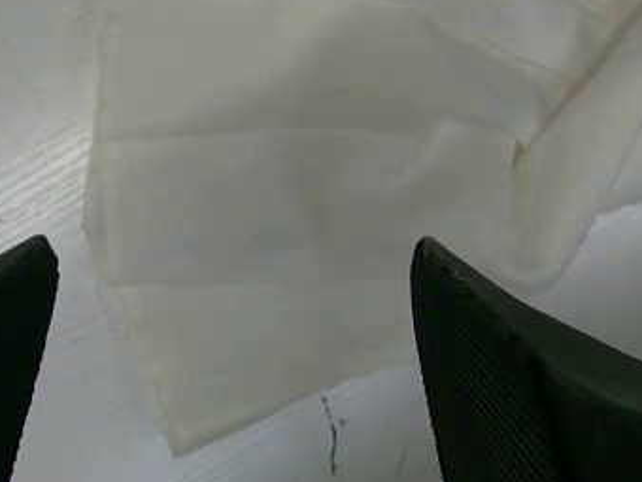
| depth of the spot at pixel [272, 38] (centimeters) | 35 |
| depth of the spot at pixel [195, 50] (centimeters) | 34 |
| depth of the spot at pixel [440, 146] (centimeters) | 37 |
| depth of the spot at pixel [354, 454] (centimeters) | 38 |
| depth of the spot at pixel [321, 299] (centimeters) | 37 |
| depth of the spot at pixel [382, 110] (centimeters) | 36 |
